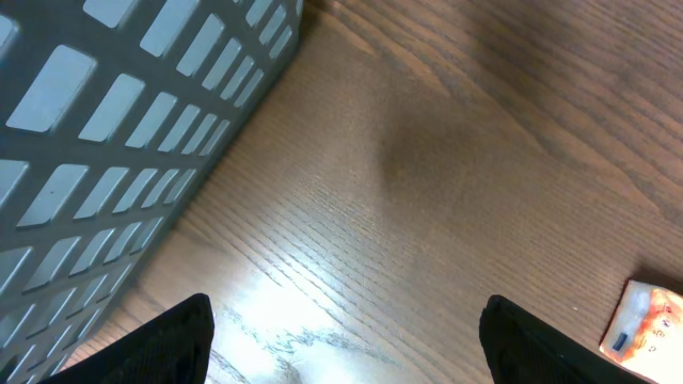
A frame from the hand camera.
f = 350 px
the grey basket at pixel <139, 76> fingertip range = 10.5 centimeters
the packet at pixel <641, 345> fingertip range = 23.4 centimeters
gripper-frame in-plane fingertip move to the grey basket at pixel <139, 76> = left 7.0 centimeters / up 5.6 centimeters
